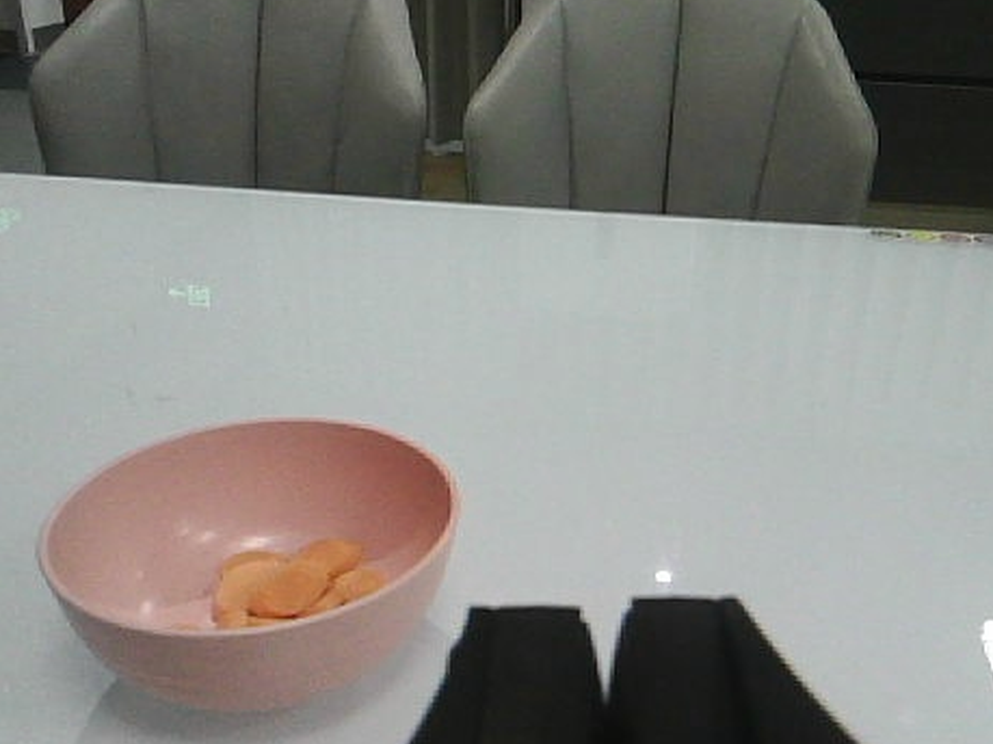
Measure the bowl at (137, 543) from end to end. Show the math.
Real size ≈ 12.1 cm
Endpoints: (42, 565), (444, 565)
Size in pixels = 444 - 42 = 402 px
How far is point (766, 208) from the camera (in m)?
1.260
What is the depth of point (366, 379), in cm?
59.5
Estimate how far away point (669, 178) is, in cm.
131.5
